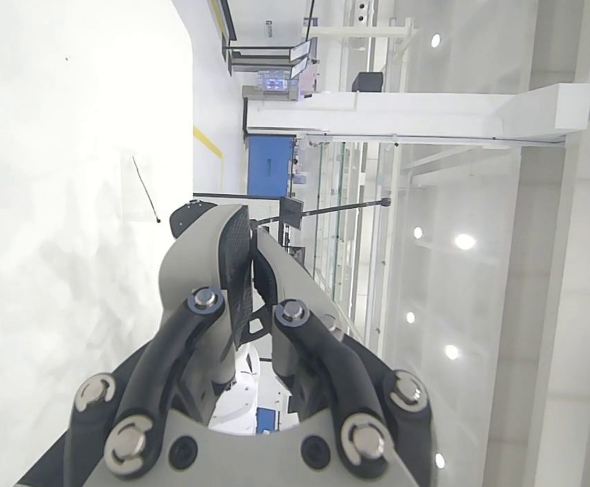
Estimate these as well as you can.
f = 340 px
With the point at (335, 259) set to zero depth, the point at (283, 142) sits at -1.1 m.
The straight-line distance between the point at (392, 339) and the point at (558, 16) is 4.3 m.
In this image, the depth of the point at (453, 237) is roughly 4.1 m.
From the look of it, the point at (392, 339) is 5.3 m from the camera.
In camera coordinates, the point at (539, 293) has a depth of 3.2 m.
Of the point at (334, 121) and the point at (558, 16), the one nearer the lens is the point at (558, 16).
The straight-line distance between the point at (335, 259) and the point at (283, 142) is 2.2 m.
